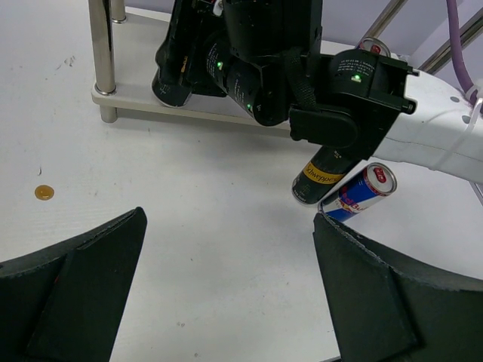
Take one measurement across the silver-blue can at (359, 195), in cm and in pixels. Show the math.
Physical span ≈ 4.7 cm
Edges: (348, 181), (368, 206)
Span in pixels = √((368 - 348)² + (206 - 181)²) = 32 px
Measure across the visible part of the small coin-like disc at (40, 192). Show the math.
Physical span ≈ 2.4 cm
Edges: (34, 192), (53, 192)
Span in pixels = 53 - 34 = 19 px
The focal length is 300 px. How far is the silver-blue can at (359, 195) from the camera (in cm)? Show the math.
Distance = focal length × physical span / span in pixels = 300 × 4.7 / 32 = 44.1 cm
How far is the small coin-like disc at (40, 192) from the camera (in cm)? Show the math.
Distance = focal length × physical span / span in pixels = 300 × 2.4 / 19 = 37.9 cm
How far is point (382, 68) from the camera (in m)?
0.239
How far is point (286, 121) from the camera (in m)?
0.495
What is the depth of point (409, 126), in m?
0.226
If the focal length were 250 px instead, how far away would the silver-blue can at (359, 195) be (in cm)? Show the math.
Distance = focal length × physical span / span in pixels = 250 × 4.7 / 32 = 36.7 cm
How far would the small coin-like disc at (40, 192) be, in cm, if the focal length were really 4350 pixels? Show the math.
Distance = focal length × physical span / span in pixels = 4350 × 2.4 / 19 = 549.5 cm
